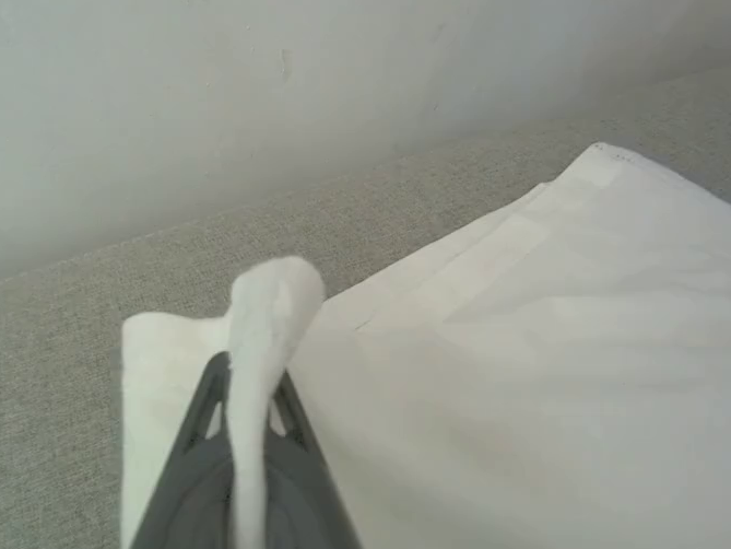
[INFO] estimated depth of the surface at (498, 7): 35.3 cm
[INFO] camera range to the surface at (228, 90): 31.9 cm
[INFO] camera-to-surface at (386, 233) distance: 26.5 cm
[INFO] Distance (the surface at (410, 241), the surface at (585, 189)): 9.5 cm
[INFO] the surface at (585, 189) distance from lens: 28.9 cm
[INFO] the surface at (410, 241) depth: 26.0 cm
